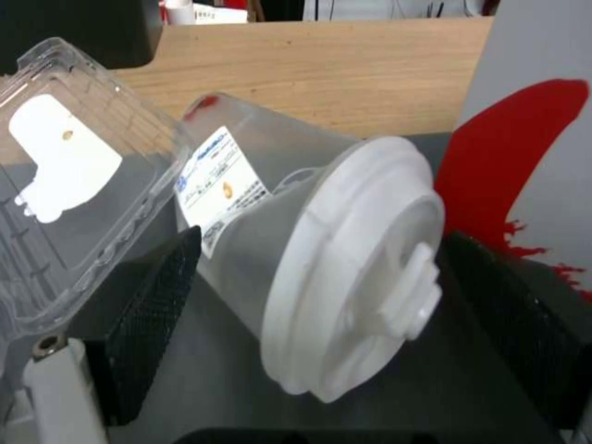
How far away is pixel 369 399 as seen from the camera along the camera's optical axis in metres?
0.144

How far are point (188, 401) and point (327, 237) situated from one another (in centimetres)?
9.6

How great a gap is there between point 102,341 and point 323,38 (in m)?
0.401

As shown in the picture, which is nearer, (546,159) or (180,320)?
(546,159)

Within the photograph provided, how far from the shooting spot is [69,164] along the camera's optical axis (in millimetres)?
194

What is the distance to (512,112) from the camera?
13.6cm

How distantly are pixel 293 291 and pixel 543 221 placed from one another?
11.1 centimetres

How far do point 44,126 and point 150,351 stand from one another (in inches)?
8.21

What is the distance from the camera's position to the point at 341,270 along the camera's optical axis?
9.3 centimetres

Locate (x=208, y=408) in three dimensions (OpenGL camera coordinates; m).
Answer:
(-0.041, -0.065, -0.139)

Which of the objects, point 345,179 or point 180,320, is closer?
point 345,179

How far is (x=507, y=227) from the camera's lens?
0.142 meters

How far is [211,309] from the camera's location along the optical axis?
166 millimetres

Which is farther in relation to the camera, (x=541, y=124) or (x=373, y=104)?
(x=373, y=104)

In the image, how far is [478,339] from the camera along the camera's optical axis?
0.537 ft

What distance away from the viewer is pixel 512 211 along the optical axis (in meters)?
0.139

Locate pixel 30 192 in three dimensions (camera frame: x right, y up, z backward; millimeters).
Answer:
(-168, 15, -187)
